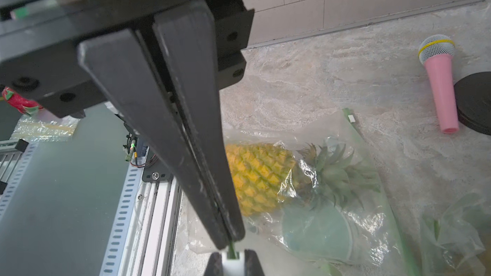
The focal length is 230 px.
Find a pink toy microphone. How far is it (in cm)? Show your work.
Pixel: (439, 83)
Endpoints: (435, 34), (440, 128)
Size in pixels = sqrt((440 - 435)^2 + (128 - 34)^2) = 94 px
Physical size: about 16.6 cm
Depth = focal length * physical size / size in pixels = 230 * 16.6 / 94 = 40.6 cm
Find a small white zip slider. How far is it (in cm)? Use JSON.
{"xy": [233, 272], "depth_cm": 8.2}
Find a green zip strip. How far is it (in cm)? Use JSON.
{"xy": [231, 246], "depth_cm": 9.1}
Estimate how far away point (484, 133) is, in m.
0.378
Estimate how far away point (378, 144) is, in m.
0.420
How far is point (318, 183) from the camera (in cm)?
34.0
